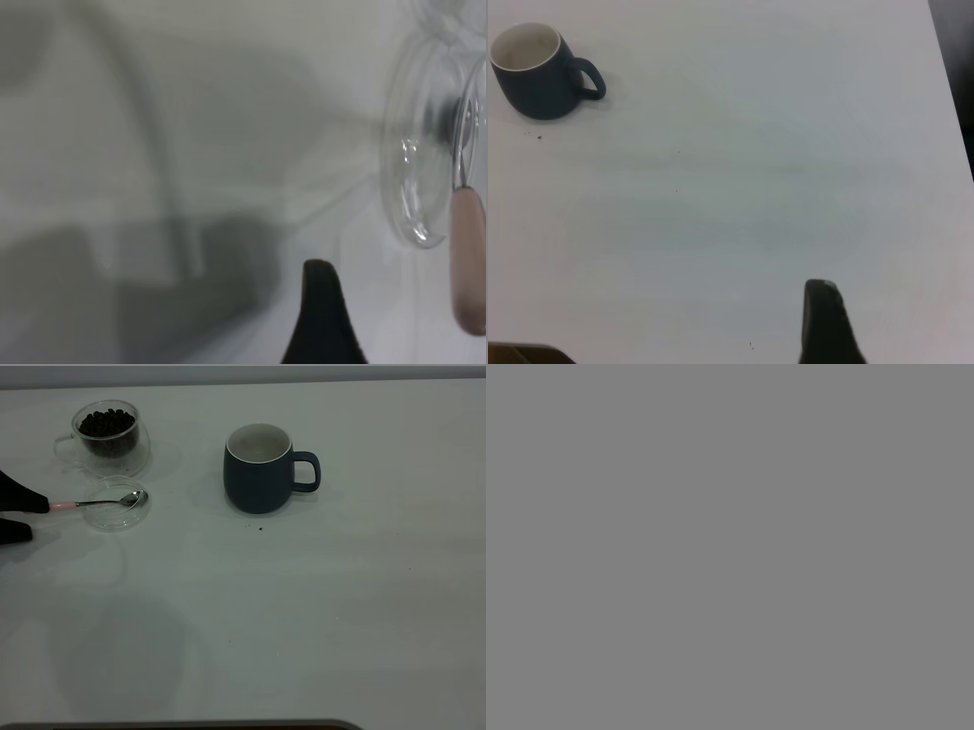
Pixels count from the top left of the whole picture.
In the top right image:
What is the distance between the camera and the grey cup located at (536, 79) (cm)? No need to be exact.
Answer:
53 cm
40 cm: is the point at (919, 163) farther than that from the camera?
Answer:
yes
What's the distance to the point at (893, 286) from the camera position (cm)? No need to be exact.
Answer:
47 cm
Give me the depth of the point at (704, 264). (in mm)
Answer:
488 mm
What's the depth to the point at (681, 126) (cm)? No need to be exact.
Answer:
58 cm
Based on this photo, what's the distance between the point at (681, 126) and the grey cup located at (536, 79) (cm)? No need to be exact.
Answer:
17 cm
